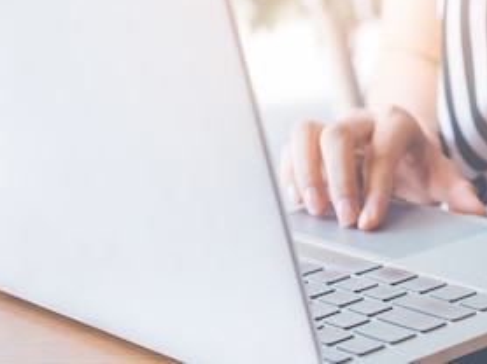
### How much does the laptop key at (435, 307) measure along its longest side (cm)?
3.6 centimeters

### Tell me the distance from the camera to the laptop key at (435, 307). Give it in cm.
81.5 centimeters

